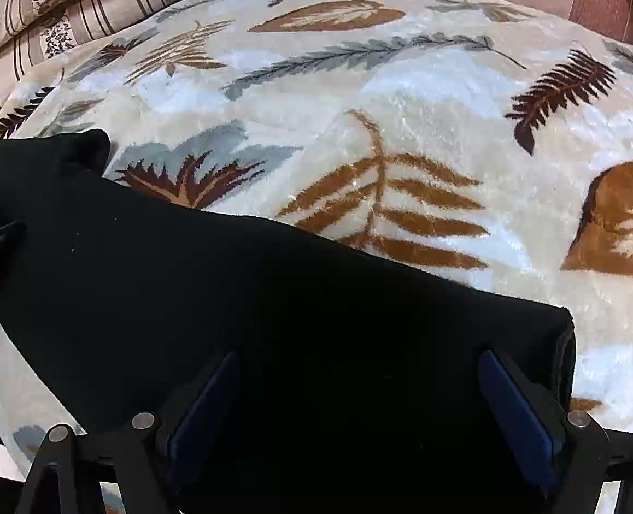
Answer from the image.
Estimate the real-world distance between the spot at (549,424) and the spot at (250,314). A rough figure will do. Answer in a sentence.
Measured point to point, the spot at (549,424) and the spot at (250,314) are 11 cm apart.
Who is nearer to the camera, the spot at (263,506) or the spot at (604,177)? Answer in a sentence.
Of the spot at (263,506) and the spot at (604,177), the shallower in depth is the spot at (263,506).
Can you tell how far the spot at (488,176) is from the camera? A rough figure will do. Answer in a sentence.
The spot at (488,176) appears at a camera distance of 16 cm.
